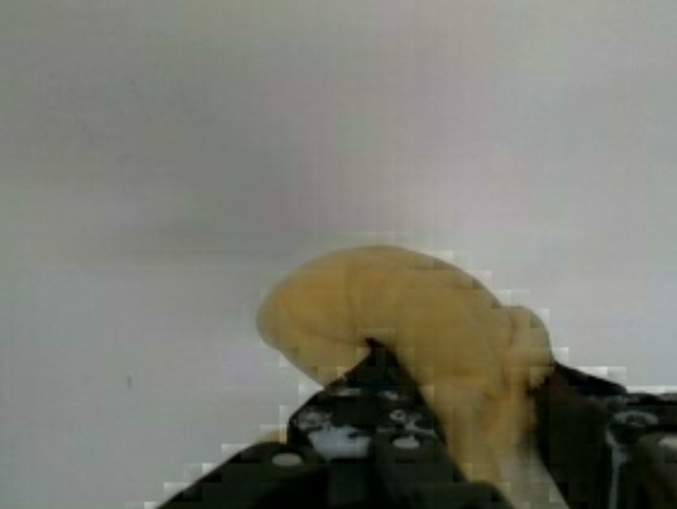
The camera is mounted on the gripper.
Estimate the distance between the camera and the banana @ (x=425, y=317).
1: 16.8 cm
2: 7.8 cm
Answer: 1
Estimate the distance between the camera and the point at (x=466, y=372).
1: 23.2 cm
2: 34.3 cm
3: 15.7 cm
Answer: 3
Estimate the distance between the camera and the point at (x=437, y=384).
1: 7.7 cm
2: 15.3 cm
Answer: 2
